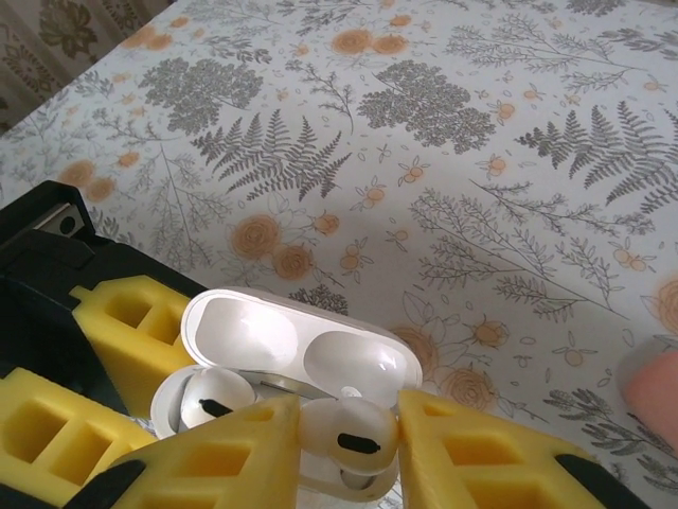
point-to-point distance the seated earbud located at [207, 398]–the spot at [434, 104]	331 millimetres
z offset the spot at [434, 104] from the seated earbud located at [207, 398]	268 millimetres
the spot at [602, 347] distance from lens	238 millimetres
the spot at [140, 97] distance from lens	446 millimetres
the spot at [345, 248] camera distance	303 millimetres
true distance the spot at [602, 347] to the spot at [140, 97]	481 millimetres
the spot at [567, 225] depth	280 millimetres
